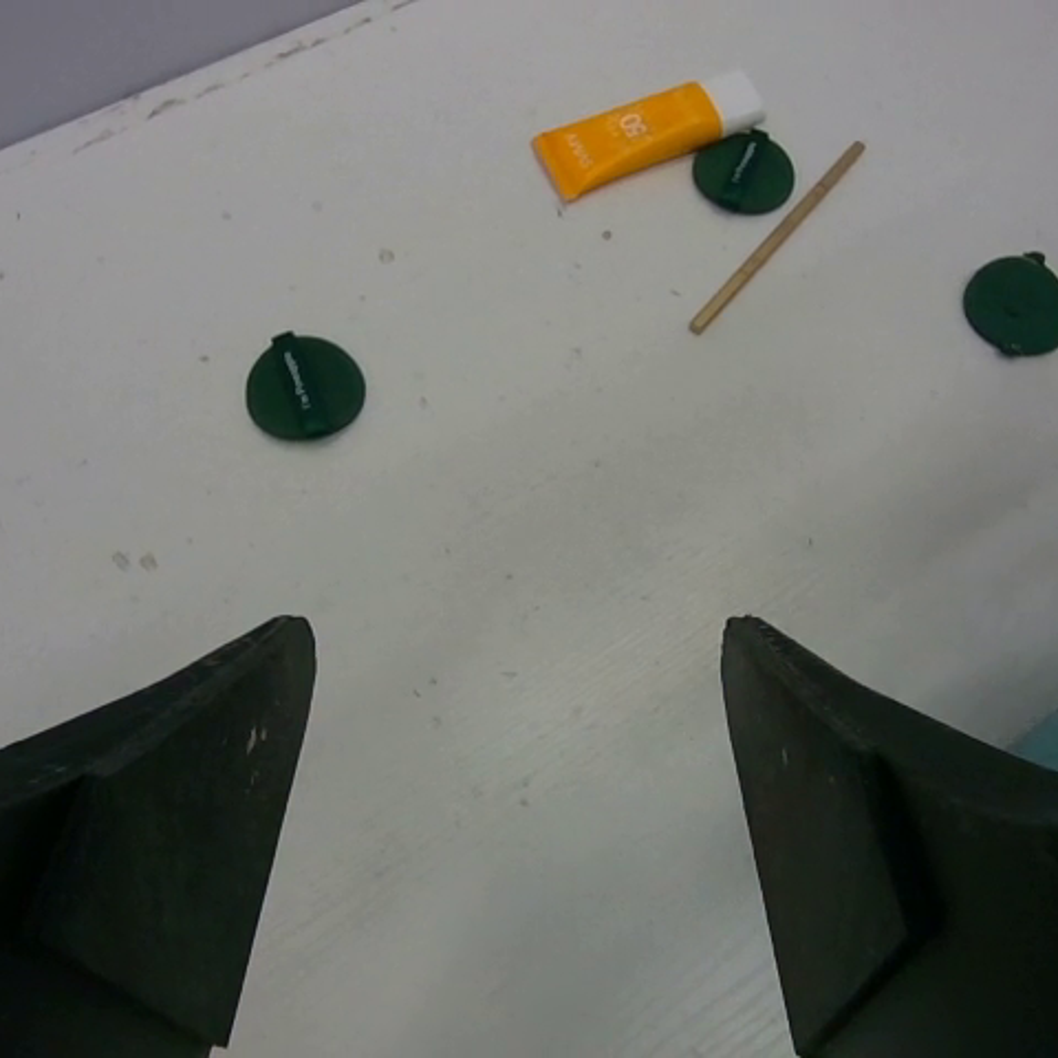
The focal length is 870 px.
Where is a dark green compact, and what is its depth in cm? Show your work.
Location: (305, 384)
Opposite edges: (247, 386), (364, 386)
Apparent span = 364 - 247 = 117 px
True span ≈ 5.1 cm
Depth = focal length * true span / apparent span = 870 * 5.1 / 117 = 37.9 cm
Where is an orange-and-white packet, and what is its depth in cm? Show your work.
Location: (653, 131)
Opposite edges: (548, 170), (752, 87)
Apparent span = sqrt((752 - 548)^2 + (170 - 87)^2) = 220 px
True span ≈ 11.5 cm
Depth = focal length * true span / apparent span = 870 * 11.5 / 220 = 45.5 cm
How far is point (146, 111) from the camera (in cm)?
43.7
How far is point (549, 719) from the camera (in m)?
0.336
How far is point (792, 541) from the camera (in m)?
0.369
